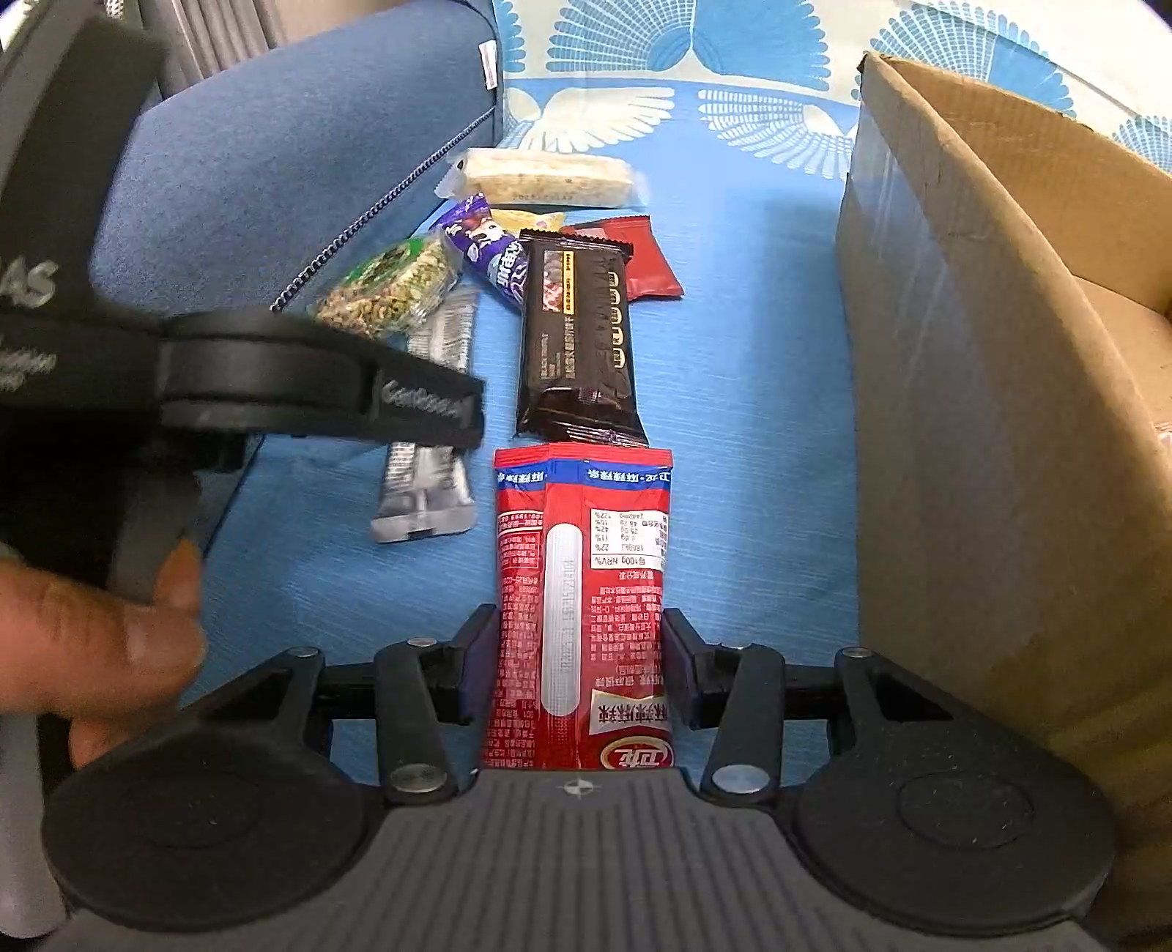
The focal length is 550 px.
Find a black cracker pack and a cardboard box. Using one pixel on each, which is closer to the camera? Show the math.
Black cracker pack: pixel (576, 391), depth ≈ 20.6 cm
Cardboard box: pixel (1007, 242), depth ≈ 7.8 cm
Compare the depths: 7.8 < 20.6
Answer: cardboard box
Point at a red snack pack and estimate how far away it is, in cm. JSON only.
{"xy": [579, 698], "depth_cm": 13.1}
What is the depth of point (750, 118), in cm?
41.2
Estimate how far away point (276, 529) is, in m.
0.21
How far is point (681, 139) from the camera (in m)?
0.40
